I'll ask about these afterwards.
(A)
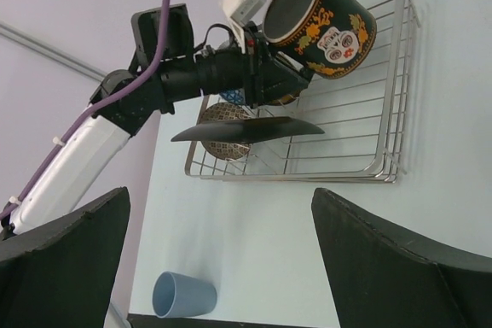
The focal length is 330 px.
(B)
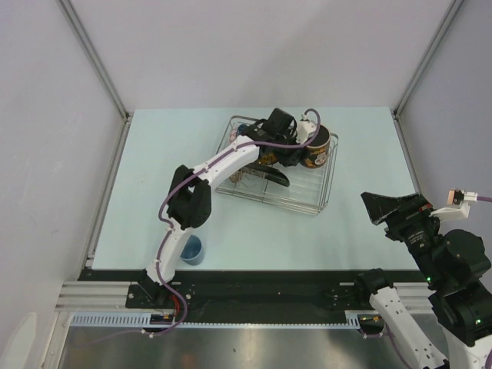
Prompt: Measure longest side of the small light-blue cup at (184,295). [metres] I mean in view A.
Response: About 0.120 meters.

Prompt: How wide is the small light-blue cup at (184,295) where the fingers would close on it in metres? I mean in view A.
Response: About 0.072 meters.

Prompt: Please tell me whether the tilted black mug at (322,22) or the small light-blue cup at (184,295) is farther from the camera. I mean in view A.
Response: The small light-blue cup.

